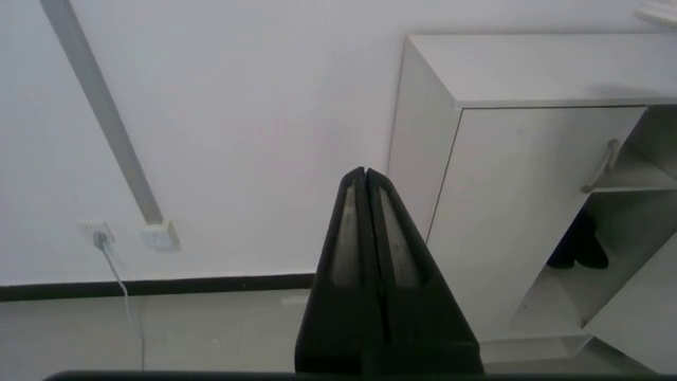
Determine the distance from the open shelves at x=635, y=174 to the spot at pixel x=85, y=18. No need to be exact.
95 centimeters
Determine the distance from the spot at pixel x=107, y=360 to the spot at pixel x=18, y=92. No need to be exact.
67 centimeters
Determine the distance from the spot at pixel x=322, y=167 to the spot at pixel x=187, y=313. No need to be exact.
59 centimeters
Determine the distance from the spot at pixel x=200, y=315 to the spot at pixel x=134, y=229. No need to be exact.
30 centimeters
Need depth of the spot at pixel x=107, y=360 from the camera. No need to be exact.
88 centimeters
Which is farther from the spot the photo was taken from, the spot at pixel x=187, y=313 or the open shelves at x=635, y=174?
The spot at pixel x=187, y=313
